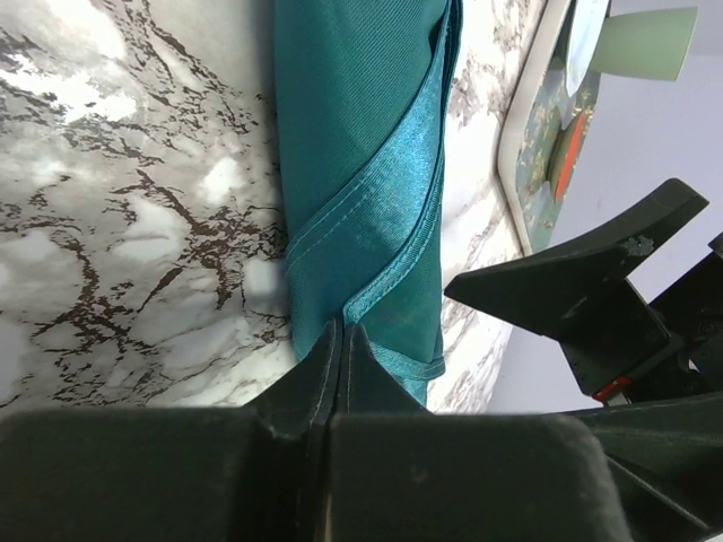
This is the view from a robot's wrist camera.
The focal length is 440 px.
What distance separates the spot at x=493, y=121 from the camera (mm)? around 321mm
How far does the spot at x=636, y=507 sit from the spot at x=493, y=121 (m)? around 0.256m
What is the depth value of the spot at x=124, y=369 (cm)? around 11.2cm
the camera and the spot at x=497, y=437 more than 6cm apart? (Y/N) N
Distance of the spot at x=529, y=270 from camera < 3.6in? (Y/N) N
